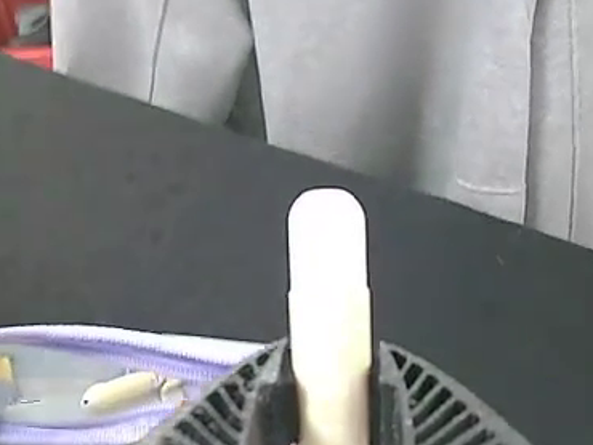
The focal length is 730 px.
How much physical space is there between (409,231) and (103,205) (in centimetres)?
23.0

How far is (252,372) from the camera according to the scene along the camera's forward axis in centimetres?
12.4

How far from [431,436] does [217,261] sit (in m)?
0.418

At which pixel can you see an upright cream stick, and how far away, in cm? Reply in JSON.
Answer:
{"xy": [334, 391], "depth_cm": 12.9}

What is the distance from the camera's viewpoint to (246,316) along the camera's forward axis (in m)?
0.479

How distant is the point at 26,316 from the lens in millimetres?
490

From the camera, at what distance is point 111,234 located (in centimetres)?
54.0

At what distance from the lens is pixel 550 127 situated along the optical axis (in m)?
0.703

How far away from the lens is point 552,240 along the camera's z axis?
509mm

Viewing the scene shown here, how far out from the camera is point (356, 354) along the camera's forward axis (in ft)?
0.419

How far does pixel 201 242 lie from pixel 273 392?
41.7 cm

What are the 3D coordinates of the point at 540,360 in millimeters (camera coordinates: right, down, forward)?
(152, 87, 438)

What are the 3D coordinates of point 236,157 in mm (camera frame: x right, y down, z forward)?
(-48, -52, 595)

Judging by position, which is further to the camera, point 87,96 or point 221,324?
point 87,96

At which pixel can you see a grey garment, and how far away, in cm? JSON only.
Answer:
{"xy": [350, 7], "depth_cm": 70.9}

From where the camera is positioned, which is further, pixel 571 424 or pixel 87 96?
pixel 87 96

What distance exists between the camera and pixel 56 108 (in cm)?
65.5

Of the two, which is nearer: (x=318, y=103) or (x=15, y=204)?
(x=15, y=204)

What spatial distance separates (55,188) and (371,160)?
36.6 cm
